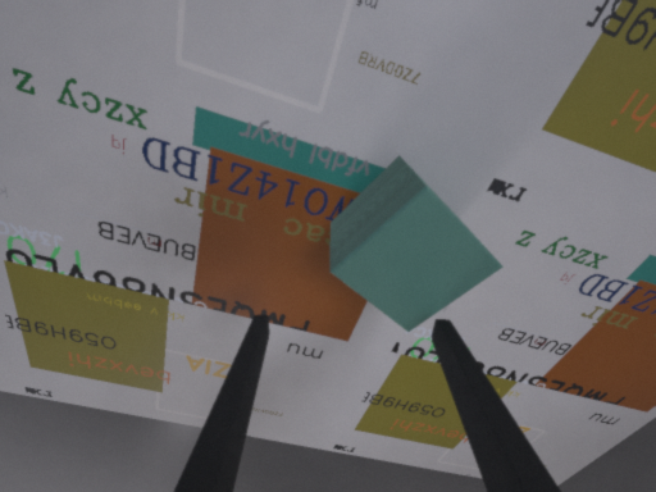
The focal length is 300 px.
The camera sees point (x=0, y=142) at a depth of 13.1 centimeters.
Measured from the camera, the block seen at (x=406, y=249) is 10.4 centimeters away.
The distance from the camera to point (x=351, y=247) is 10.9 centimeters.
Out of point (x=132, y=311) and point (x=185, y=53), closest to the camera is point (x=185, y=53).
